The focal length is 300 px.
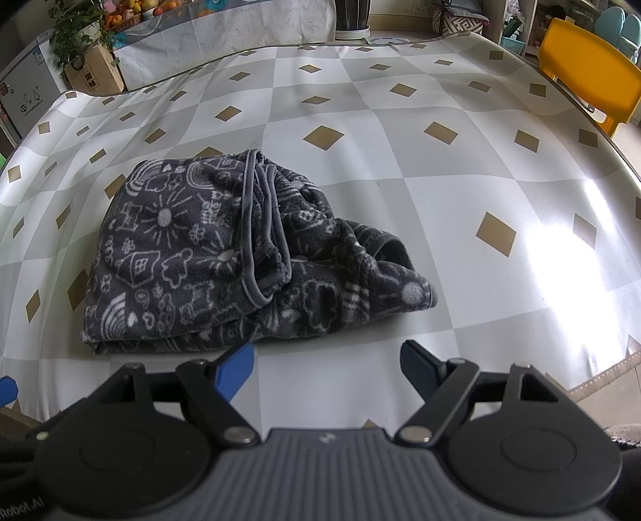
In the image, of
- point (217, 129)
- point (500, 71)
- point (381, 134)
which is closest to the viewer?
point (381, 134)

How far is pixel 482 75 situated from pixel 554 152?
295mm

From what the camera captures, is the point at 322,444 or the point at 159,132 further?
the point at 159,132

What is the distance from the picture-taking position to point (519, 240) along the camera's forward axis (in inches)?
11.29

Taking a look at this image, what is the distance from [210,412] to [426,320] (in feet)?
0.725

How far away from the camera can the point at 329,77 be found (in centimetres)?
56.3

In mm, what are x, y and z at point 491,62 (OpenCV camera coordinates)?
(432, -566, 542)

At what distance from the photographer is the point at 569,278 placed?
0.851 ft

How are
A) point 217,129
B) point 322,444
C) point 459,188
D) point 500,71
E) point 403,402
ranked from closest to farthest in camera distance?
1. point 322,444
2. point 403,402
3. point 459,188
4. point 217,129
5. point 500,71

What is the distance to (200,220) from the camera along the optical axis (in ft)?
0.811

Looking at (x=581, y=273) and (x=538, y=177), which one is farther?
(x=538, y=177)

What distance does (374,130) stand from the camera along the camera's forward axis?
384 millimetres

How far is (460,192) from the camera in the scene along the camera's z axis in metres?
0.322

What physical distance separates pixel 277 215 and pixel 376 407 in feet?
0.596

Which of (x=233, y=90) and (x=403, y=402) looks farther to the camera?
(x=233, y=90)

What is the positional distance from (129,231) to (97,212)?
0.210 meters

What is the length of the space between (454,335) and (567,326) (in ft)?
0.454

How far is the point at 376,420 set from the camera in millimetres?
213

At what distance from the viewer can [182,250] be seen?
0.244m

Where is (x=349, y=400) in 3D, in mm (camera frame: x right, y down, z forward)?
(18, 97, 223)

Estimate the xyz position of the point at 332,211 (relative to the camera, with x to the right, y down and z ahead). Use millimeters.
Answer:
(5, -71, 313)

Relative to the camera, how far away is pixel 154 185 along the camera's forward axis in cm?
26.5

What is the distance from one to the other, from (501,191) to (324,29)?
151.4 centimetres
